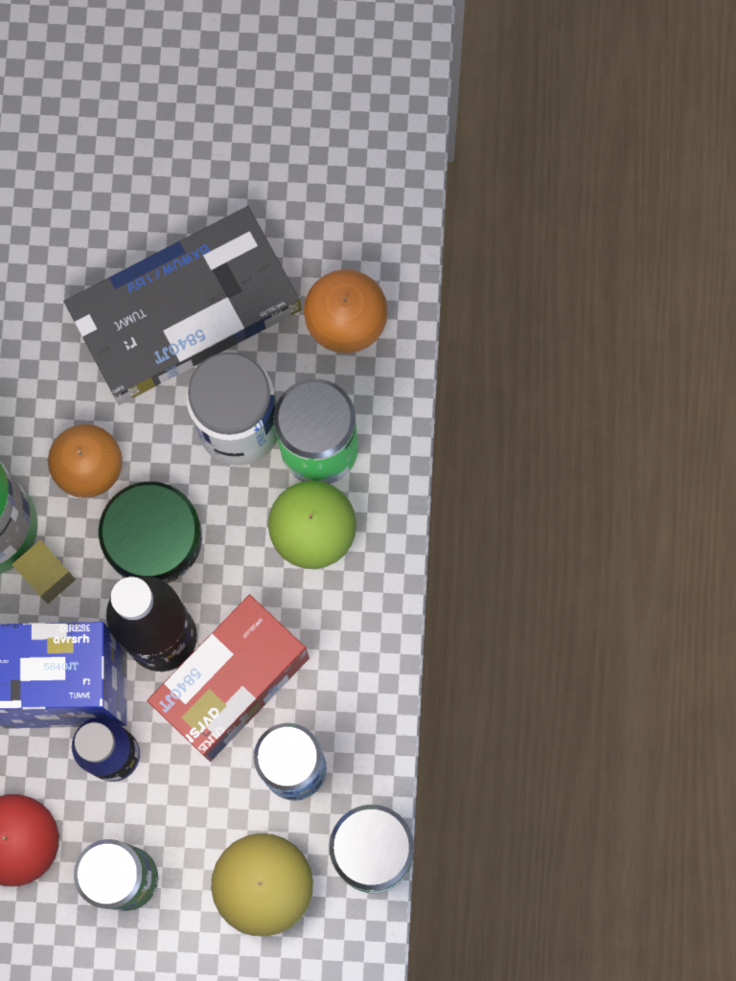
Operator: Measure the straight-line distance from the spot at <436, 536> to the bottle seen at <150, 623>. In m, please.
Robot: 0.88 m
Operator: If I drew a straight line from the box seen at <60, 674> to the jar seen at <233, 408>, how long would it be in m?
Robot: 0.25 m
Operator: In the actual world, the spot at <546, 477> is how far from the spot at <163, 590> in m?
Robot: 0.91 m
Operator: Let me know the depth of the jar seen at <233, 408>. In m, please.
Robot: 1.89 m
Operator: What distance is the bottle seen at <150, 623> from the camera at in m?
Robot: 1.81 m
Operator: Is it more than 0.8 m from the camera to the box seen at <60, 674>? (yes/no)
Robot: yes
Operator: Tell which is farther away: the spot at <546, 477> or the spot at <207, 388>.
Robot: the spot at <546, 477>
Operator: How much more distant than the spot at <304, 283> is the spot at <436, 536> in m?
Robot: 0.61 m
